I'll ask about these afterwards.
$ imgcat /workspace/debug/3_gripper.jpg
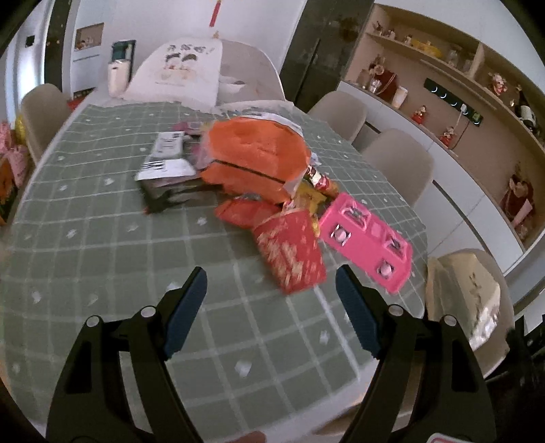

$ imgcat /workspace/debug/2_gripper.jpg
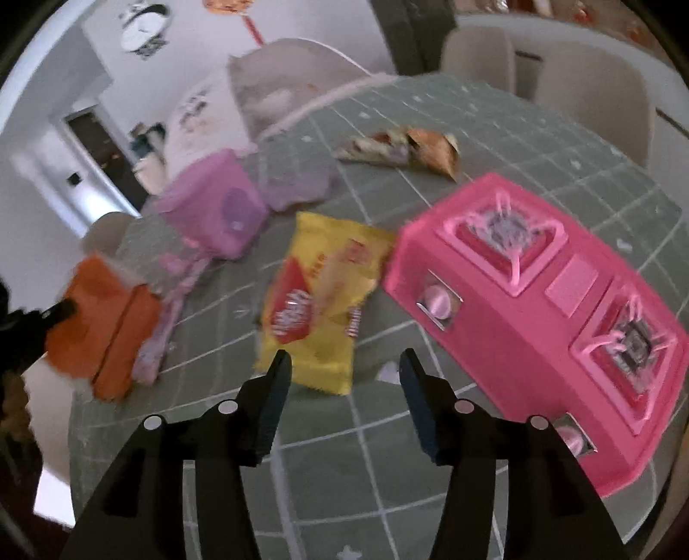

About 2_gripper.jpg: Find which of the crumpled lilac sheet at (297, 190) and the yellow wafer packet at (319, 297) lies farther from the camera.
The crumpled lilac sheet is farther.

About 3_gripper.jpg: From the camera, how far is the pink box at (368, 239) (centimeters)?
Maybe 28.2 cm.

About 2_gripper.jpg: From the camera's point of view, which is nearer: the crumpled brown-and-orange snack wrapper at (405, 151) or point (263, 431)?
Point (263, 431) is nearer the lens.

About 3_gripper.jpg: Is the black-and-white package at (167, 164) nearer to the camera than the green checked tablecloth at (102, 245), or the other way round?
The green checked tablecloth is closest.

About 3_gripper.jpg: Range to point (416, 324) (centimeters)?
Estimated at 6.1 cm.

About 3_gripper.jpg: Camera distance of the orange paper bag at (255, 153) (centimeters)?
26.5 cm or so.

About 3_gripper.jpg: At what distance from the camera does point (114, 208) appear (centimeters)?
Roughly 21.8 cm.

